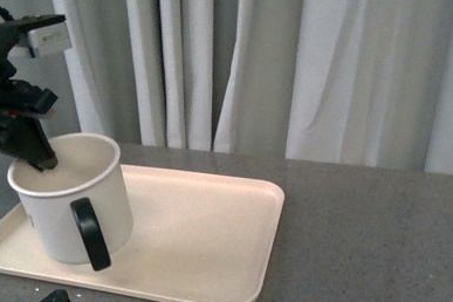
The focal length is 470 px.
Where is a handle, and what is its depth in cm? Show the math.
Position in the image: (83, 213)
Opposite edges: (78, 199), (103, 268)
Size in the image = sqrt((103 - 78)^2 + (268 - 199)^2) = 73 px
Actual size ≈ 6.6 cm
Distance from the camera = focal length * actual size / size in the image = 470 * 6.6 / 73 = 42.5 cm
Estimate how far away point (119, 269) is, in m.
0.47
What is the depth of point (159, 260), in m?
0.48
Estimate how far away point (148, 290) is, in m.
0.44
